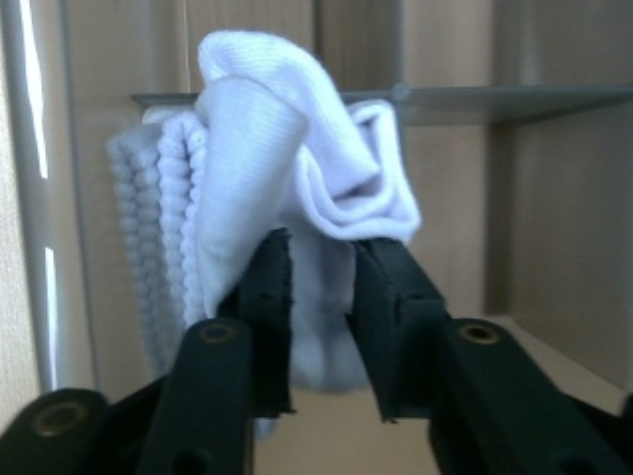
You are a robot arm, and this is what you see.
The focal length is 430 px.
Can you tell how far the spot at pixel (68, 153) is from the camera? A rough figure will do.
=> About 0.14 m.
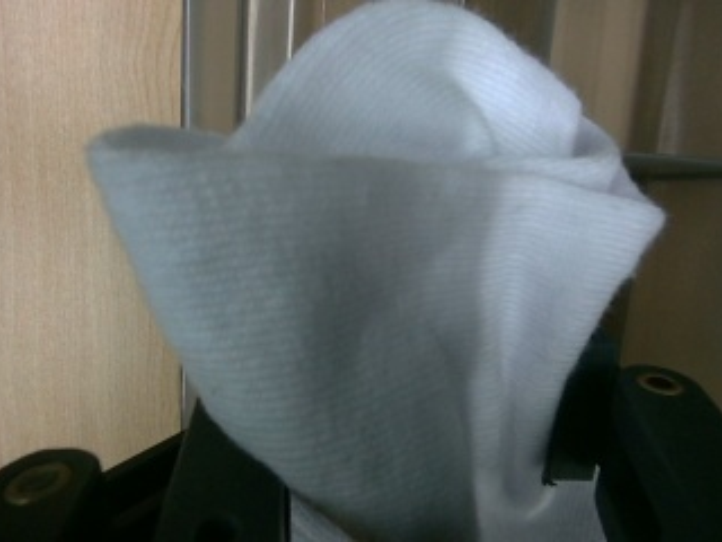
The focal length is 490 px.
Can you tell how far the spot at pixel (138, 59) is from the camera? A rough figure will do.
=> About 0.16 m.
